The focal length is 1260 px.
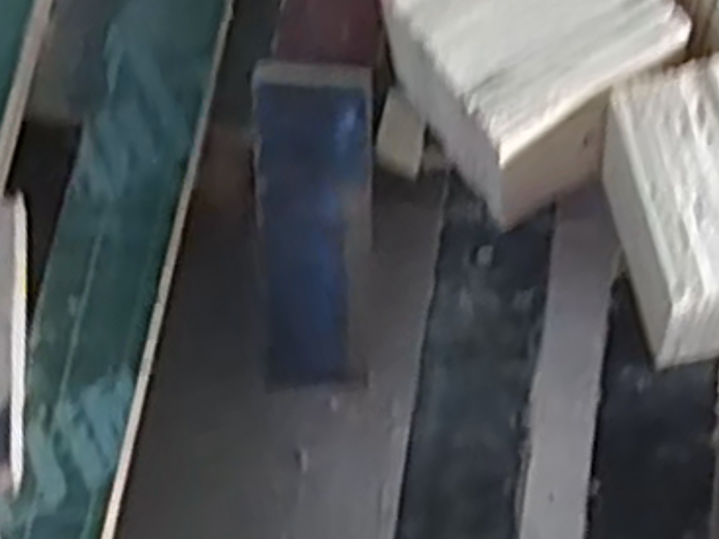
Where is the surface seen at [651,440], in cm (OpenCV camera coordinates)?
(12.5, 7.3, 53.4)

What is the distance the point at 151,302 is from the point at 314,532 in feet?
0.525

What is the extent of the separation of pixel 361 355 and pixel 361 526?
90 millimetres

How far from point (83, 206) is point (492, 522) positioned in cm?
24.0

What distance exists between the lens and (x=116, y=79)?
0.622 m

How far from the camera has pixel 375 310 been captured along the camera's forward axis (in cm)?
65.3

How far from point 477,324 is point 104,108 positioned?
0.209 m

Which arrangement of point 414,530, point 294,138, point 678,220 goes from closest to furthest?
point 678,220 < point 414,530 < point 294,138

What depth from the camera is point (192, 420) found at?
0.667 meters

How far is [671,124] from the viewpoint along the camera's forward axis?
48.2 centimetres

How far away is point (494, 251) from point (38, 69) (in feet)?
0.806

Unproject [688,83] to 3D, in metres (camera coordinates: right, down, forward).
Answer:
(0.129, -0.073, 0.488)

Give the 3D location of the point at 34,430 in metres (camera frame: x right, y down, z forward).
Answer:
(-0.142, 0.071, 0.564)

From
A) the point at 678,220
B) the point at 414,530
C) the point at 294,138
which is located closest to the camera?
the point at 678,220

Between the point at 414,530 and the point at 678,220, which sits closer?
the point at 678,220

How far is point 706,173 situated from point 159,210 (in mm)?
254

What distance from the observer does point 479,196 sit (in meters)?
0.577

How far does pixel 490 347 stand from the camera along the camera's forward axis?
558 millimetres

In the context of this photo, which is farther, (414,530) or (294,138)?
(294,138)

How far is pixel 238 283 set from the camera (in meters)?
0.665

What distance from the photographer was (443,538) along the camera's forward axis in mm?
533

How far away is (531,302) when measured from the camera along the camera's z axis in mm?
562
